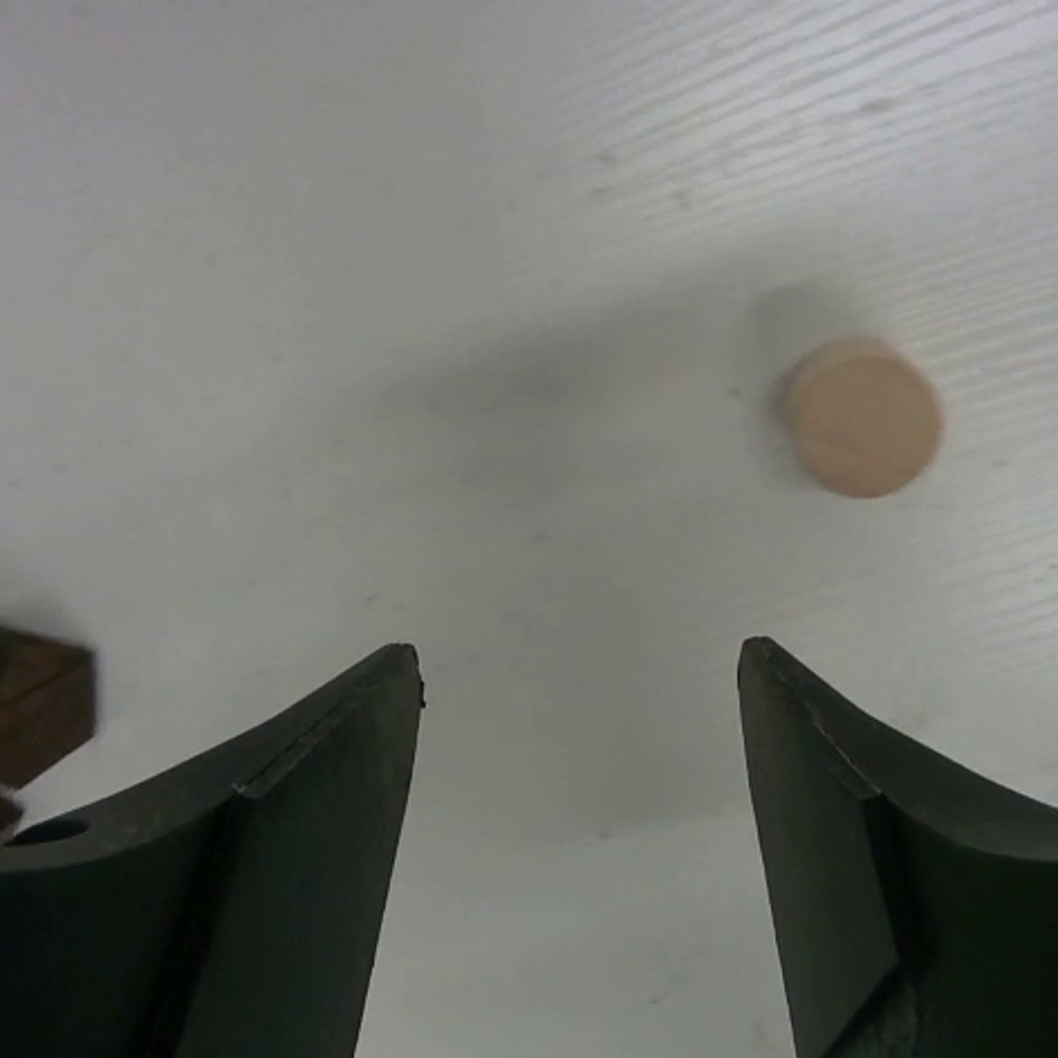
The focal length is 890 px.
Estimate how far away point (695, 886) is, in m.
0.26
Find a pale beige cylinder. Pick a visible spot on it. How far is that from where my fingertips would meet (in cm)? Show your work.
Where the fingertips would meet: at (578, 659), depth ≈ 14.9 cm
Pale beige cylinder: at (864, 418), depth ≈ 17.4 cm
Forward = object depth − fingertip depth = 17.4 − 14.9 = 2.5 cm
Right of the fingertips ≈ 5.5 cm
Down from the fingertips ≈ -4.4 cm
Straight-line distance = √(forward² + right² + down²) = √(2.5² + 5.5² + (-4.4)²) = 7.5 cm
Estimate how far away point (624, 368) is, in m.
0.21
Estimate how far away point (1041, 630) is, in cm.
21.5
